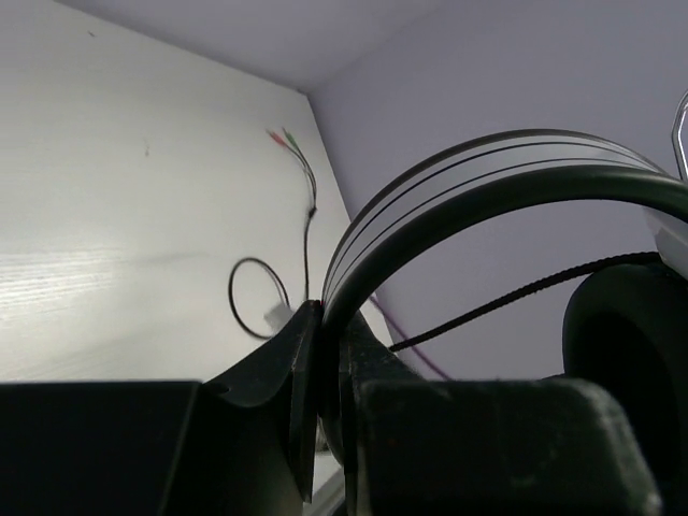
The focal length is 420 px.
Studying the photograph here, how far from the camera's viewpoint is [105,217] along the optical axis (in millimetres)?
466

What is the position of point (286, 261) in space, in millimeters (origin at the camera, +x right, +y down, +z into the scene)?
(-101, -4, 699)

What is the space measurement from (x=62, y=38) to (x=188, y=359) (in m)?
0.408

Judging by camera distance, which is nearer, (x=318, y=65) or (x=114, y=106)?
(x=114, y=106)

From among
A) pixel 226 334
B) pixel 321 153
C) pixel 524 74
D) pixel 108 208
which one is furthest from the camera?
pixel 321 153

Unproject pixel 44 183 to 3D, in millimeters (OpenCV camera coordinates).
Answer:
(-309, -82, 424)

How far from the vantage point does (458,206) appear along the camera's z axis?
9.9 cm

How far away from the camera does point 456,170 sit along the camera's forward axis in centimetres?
10.7

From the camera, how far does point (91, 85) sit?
503mm

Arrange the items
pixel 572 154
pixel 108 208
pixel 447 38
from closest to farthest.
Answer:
pixel 572 154 → pixel 108 208 → pixel 447 38

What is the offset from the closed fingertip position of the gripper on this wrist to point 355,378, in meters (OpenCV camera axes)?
(0.007, 0.005, -0.070)

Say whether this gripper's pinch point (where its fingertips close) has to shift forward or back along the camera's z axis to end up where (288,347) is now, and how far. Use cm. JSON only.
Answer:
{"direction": "back", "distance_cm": 5.0}

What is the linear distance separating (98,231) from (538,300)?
70.1 centimetres

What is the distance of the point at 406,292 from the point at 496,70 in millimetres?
455

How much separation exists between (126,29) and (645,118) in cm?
78.2

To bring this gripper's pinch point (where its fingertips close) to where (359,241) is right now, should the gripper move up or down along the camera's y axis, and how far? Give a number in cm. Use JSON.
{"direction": "up", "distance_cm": 2.3}

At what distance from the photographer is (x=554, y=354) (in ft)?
2.506

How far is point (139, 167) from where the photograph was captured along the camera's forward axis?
522mm

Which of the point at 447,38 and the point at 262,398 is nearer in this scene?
the point at 262,398

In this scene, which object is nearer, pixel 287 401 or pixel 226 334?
pixel 287 401

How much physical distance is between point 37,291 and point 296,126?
59.6cm

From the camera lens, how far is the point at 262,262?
652mm

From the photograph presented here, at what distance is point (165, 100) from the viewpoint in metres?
0.593

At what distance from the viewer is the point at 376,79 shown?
2.835 feet

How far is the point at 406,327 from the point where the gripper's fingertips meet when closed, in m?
0.772

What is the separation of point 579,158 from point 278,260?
607 mm

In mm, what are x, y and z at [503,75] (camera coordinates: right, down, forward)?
(279, -336, 744)
